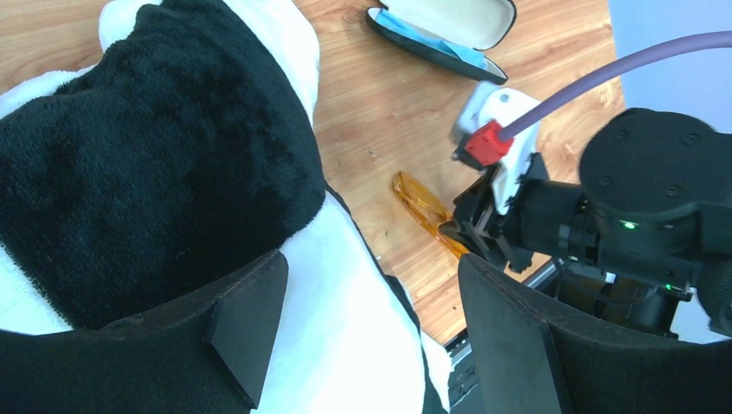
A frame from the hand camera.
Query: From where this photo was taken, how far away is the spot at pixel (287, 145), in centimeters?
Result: 17.9
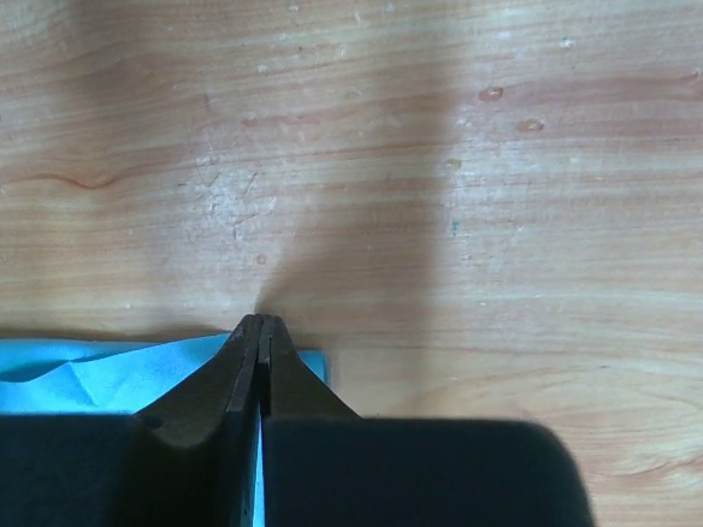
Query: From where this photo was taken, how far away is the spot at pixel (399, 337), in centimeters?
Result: 14.8
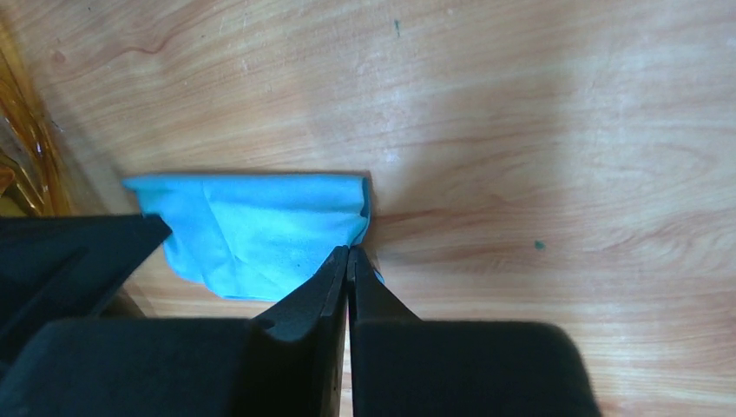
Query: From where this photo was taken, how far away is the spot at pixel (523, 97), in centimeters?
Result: 10.3
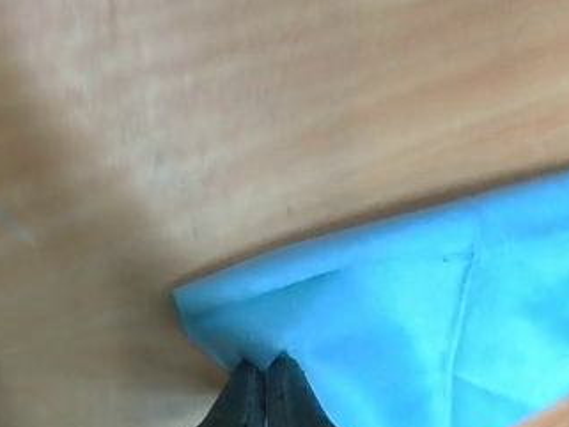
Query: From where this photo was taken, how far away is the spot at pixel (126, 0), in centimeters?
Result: 11.4
